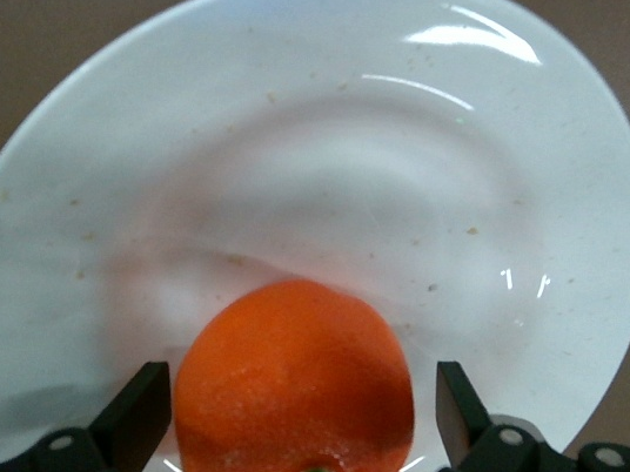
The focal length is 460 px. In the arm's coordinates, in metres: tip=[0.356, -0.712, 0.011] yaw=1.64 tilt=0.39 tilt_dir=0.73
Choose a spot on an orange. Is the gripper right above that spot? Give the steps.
Orange: pixel (294, 382)
Going straight down, the gripper lands at: (304, 372)
Offset right in the picture ≈ -0.008 m
Offset up in the picture ≈ 0.025 m (measured parallel to the ground, though from here the point appears below the landing spot)
Picture right, in the arm's axes = (cos(yaw), sin(yaw)) = (cos(1.64), sin(1.64)) = (-0.069, 0.998)
Picture up, in the arm's axes = (-sin(yaw), cos(yaw)) = (-0.998, -0.069)
Move = offset right × picture right + offset up × picture up = -0.008 × (-0.069, 0.998) + 0.025 × (-0.998, -0.069) = (-0.024, -0.010) m
Goal = tip + move = (0.356, -0.712) + (-0.024, -0.010) = (0.332, -0.722) m
Distance to move = √((-0.024)² + (-0.010)²) = 0.026 m
Lined up (within 0.02 m)? 0.026 ≥ 0.02, so no
